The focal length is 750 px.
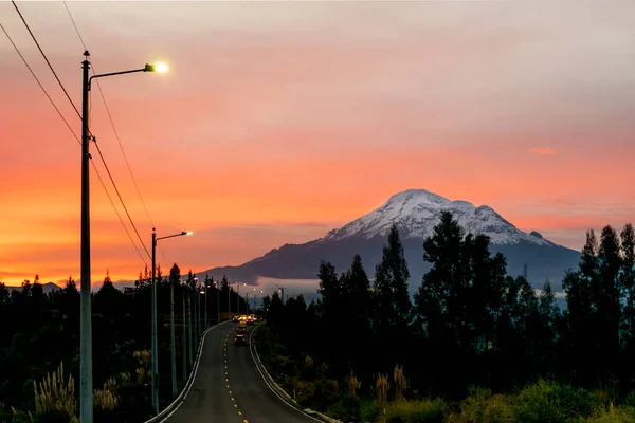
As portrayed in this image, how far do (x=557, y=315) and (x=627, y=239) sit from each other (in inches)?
428

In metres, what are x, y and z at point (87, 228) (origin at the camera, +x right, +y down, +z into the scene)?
(-5.52, 0.42, 17.94)

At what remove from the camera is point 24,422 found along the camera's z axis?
3059cm

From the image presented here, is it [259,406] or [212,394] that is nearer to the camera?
[259,406]

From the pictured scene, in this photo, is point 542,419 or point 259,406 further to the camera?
point 259,406

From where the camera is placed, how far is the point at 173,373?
5719 centimetres

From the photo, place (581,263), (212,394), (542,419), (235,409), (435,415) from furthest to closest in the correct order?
(581,263), (212,394), (235,409), (435,415), (542,419)

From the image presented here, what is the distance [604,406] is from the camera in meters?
24.2

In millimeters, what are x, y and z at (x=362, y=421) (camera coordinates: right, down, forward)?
(2151, 10047, 35781)

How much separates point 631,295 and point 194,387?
42960 mm

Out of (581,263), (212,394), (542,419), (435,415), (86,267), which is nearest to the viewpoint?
(86,267)

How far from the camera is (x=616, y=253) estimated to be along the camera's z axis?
73.9 m

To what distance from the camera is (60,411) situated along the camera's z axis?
90.3 feet

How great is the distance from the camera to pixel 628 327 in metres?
69.9

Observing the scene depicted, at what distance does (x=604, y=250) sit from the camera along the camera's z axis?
74.1 m

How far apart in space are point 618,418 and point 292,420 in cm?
2401

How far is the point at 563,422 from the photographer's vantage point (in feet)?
76.6

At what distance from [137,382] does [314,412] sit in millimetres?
24592

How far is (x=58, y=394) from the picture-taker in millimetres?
29312

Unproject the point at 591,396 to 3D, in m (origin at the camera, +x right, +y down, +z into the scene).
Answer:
(9.06, 6.12, 24.78)

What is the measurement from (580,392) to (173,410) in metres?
32.2

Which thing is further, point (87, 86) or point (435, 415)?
point (435, 415)

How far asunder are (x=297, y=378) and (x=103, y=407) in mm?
42755
